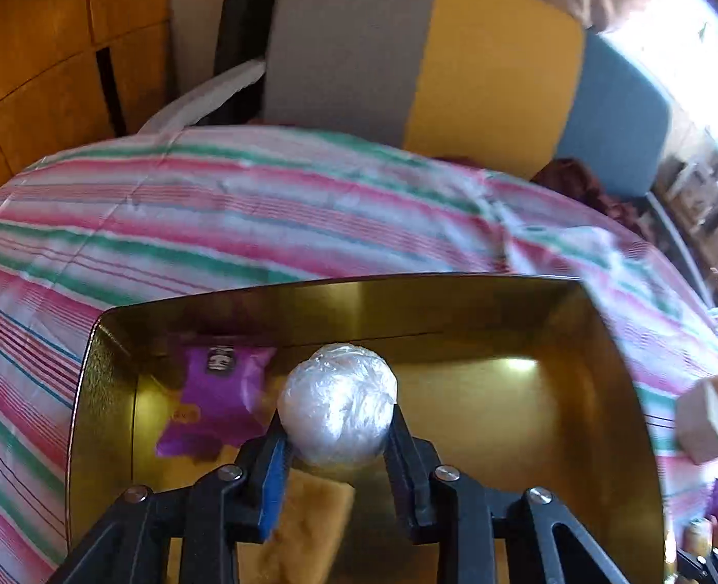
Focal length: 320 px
Give a pixel on a plastic-wrapped ball, and its distance along the optical axis in cm.
Answer:
(338, 400), 10.0 centimeters
How far away does the spot at pixel (463, 347) sit from the point where this was shot? I need it in cm.
Answer:
about 18.1 centimeters
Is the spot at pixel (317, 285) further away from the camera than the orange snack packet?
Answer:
not in the image
What is the Euclidean distance between the spot at pixel (277, 83) and the purple packet at (214, 397)? I need it in cm.
Answer:
about 80.6 centimeters
Point to a gold tray, then give the depth in cm.
Answer:
(602, 407), 14.4 centimeters
Quick one: the yellow sponge nearer the lens than the spot at pixel (319, 333)?
Answer:
yes
Please report the distance between the lens and the spot at pixel (251, 417). I need it in cm.
Answer:
about 11.5 centimeters
